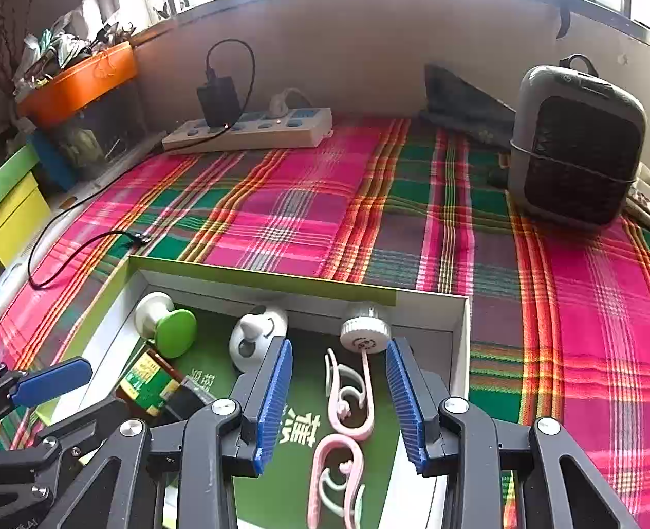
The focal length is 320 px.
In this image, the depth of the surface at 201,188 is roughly 33.5cm.
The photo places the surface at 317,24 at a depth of 33.8cm.
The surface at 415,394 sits 8.2cm from the camera.
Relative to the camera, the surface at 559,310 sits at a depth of 17.1cm.
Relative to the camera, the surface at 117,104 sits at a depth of 44.8cm.
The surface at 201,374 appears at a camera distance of 17.8cm.
